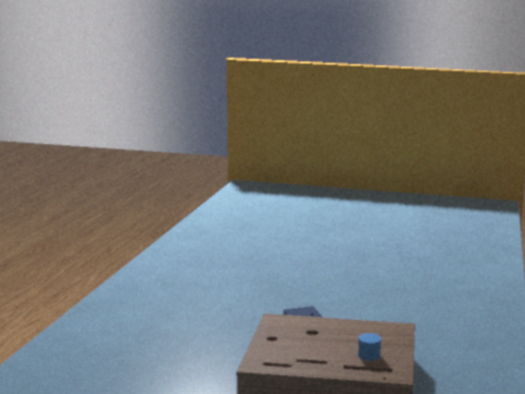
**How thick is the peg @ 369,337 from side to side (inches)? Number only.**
1.0

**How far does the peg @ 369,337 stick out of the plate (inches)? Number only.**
0.8

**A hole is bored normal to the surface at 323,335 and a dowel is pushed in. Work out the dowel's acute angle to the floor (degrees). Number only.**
89

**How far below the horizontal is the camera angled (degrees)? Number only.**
15

